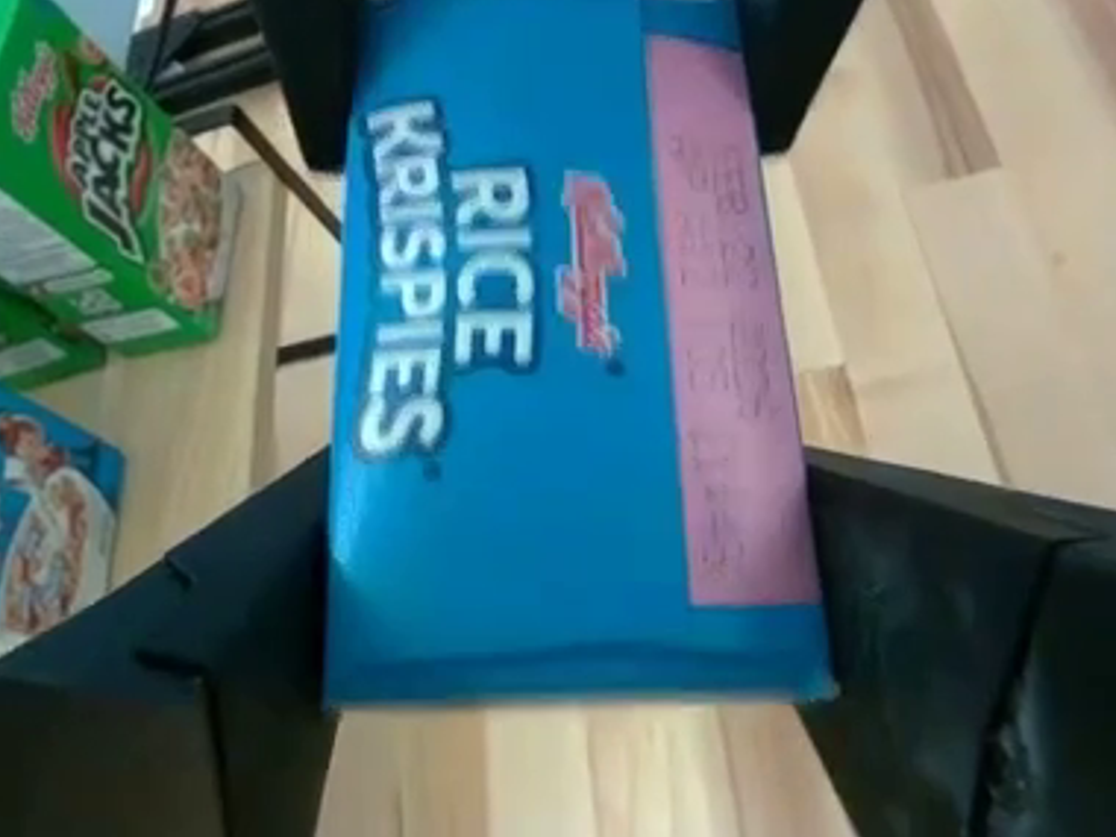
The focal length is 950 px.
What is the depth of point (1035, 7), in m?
0.459
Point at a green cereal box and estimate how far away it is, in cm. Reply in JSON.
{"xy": [30, 162], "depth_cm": 28.5}
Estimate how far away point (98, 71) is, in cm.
32.0
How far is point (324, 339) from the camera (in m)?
0.531
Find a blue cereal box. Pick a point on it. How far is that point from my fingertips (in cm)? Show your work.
Where the fingertips would meet: at (543, 486), depth: about 11.0 cm
Blue cereal box: at (574, 521), depth: about 8.2 cm
Forward = object depth - fingertip depth = 8.2 - 11.0 = -2.8 cm
Right of the fingertips: about 0.0 cm
Down from the fingertips: about -0.2 cm
Distance = sqrt(forward^2 + right^2 + down^2) = sqrt((-2.8)^2 + 0.0^2 + (-0.2)^2) = 2.8 cm
